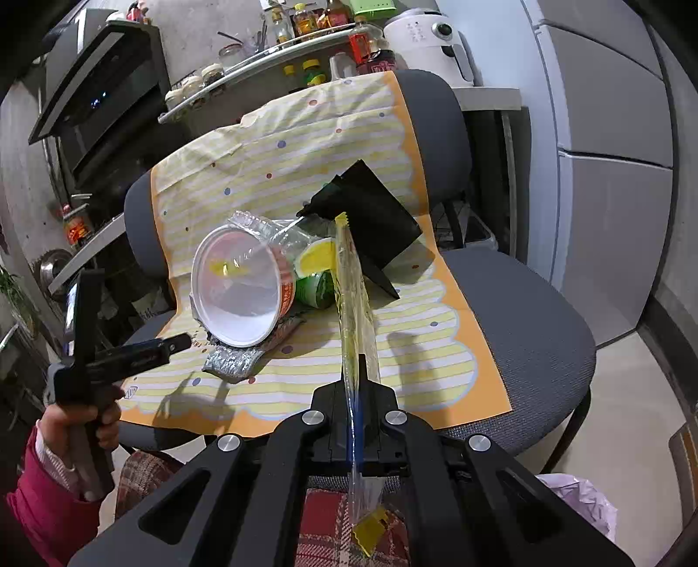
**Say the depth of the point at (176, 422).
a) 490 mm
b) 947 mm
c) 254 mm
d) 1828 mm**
c

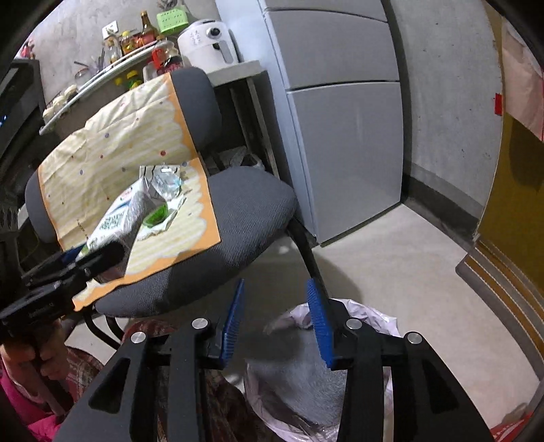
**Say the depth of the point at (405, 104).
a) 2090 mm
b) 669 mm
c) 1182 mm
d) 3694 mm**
b

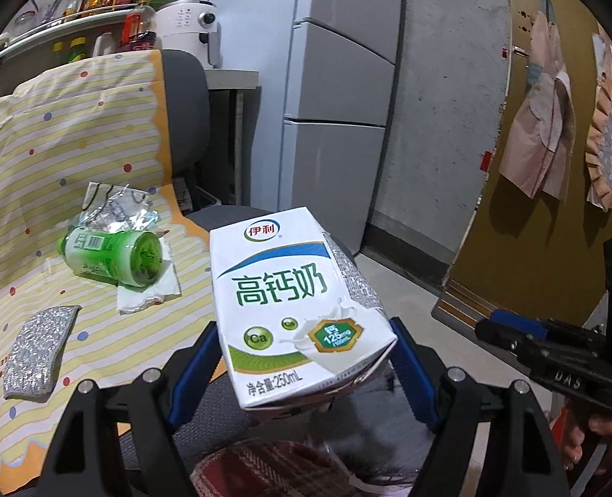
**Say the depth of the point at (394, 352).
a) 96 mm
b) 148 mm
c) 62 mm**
a

